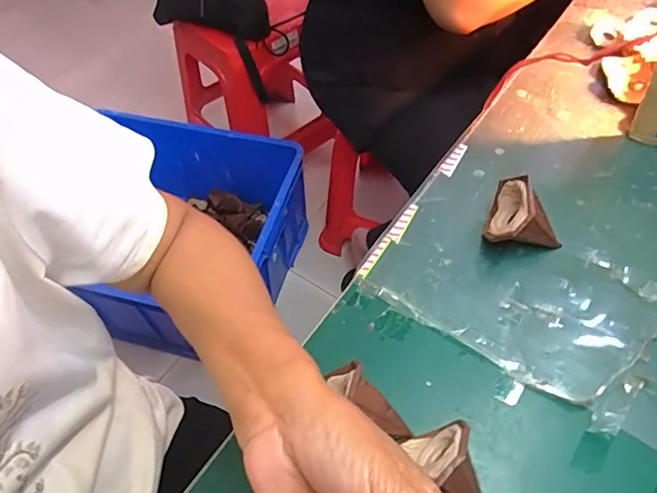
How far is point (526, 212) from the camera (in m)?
0.419
